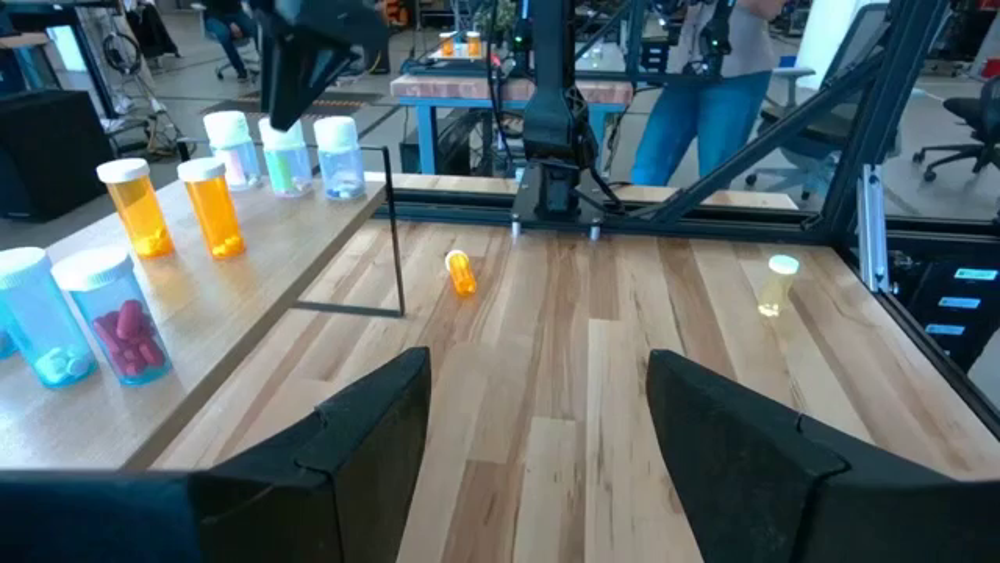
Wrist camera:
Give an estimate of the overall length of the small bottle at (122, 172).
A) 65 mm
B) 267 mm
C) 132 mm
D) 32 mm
A
